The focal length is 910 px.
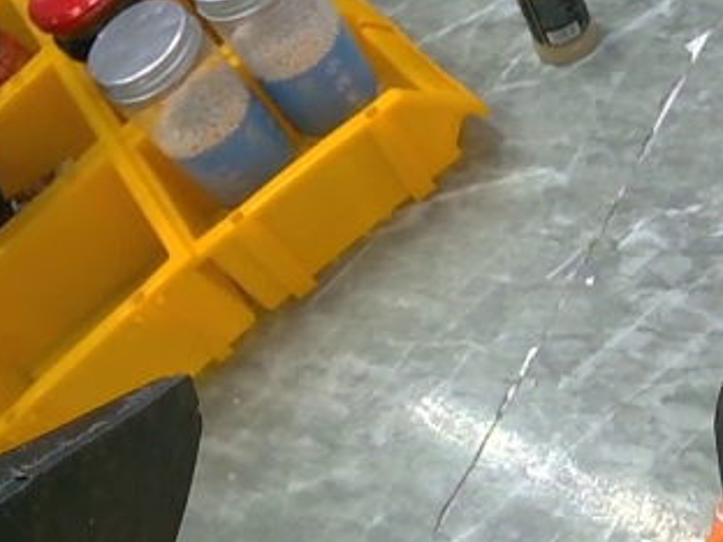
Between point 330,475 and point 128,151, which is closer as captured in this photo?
point 330,475

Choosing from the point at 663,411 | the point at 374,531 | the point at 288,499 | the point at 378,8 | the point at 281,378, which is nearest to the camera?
the point at 663,411

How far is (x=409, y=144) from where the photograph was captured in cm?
50.5

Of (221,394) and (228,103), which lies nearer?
(228,103)

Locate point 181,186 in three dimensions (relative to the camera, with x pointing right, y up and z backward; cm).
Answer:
(-10.2, 4.8, -54.4)

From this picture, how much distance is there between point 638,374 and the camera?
1.389 feet

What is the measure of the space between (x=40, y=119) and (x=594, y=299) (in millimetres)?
399

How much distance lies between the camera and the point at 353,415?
486 millimetres

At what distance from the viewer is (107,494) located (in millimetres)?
120

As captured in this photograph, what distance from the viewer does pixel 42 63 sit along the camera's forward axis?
62.9 cm

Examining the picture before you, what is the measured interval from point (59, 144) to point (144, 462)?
567 mm

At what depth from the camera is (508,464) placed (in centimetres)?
43.1

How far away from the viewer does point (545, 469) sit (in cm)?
42.1

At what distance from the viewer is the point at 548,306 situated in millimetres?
464

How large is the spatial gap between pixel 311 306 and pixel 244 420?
7.4 centimetres

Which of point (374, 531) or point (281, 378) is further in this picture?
point (281, 378)

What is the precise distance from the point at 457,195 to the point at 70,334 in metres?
0.265

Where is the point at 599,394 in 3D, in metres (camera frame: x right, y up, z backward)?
(0.114, -0.060, -0.427)

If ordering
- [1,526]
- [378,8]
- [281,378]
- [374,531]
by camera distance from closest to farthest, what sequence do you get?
[1,526] < [374,531] < [281,378] < [378,8]

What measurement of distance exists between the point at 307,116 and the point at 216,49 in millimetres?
66

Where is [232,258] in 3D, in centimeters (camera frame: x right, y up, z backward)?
(-6.7, 0.6, -49.5)

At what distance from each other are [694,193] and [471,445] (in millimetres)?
174

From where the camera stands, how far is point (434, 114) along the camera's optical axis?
501 mm
